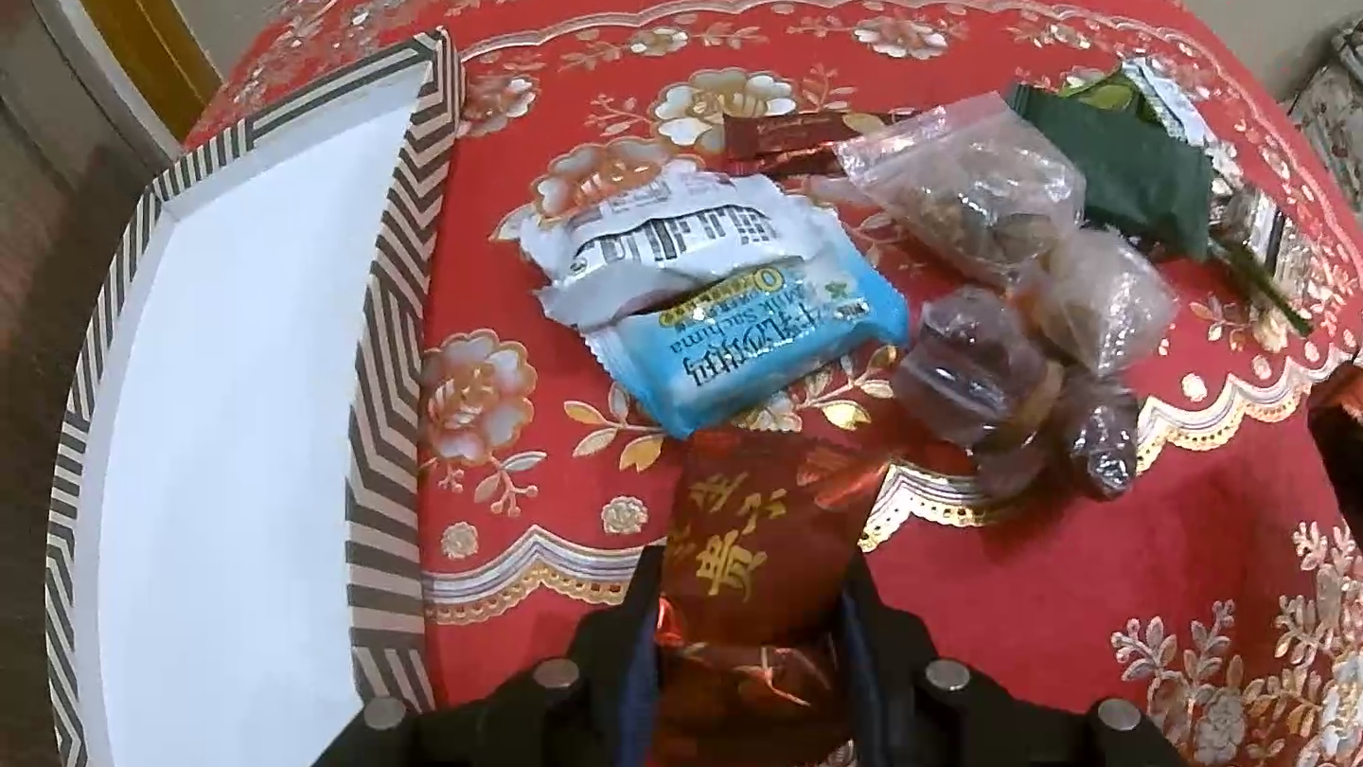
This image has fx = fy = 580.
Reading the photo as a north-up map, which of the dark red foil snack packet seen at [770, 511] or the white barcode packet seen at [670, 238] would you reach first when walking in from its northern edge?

the white barcode packet

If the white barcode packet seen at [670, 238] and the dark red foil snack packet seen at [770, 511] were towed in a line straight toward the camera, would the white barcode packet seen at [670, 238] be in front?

no

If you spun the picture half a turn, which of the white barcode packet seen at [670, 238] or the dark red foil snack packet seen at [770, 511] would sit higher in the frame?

the dark red foil snack packet

